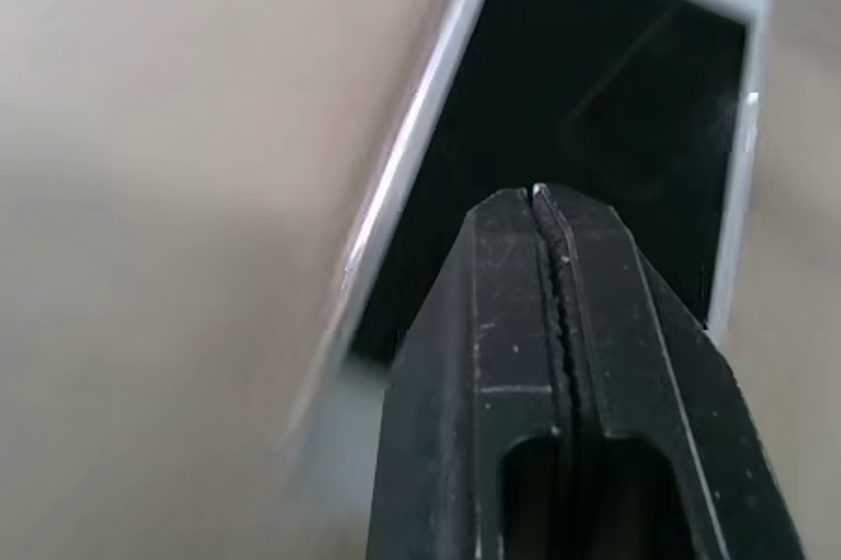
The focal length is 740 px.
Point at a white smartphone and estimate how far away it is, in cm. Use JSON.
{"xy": [641, 34], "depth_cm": 13.3}
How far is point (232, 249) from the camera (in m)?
0.098
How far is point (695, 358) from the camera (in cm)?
6.4
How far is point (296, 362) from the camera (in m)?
0.091
